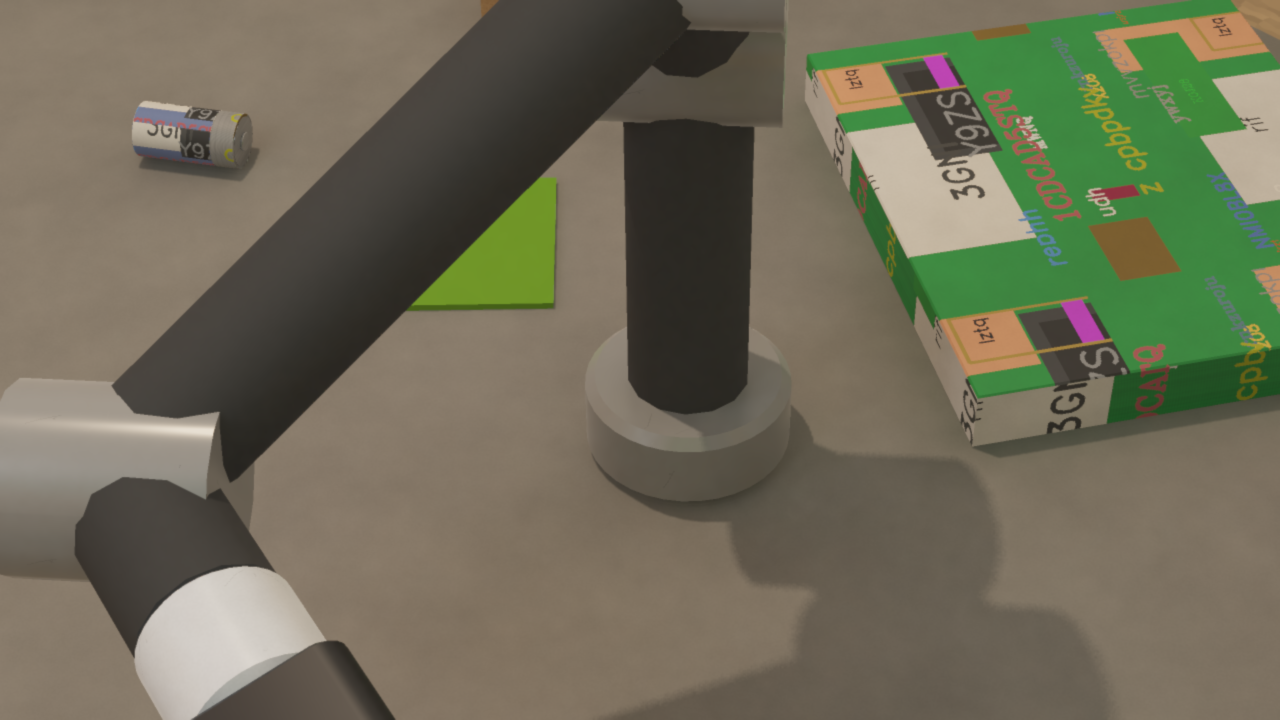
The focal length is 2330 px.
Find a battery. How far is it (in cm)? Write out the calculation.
Pixel: (192, 134)
Opposite edges: (132, 127), (251, 142)
Apparent span = sqrt((251 - 132)**2 + (142 - 127)**2) = 120 px
Actual span ~ 5.5 cm
Distance = focal length * actual span / apparent span = 2330 * 5.5 / 120 = 106.8 cm
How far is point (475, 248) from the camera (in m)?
1.040
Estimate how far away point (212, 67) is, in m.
1.154
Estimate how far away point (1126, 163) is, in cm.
104.1
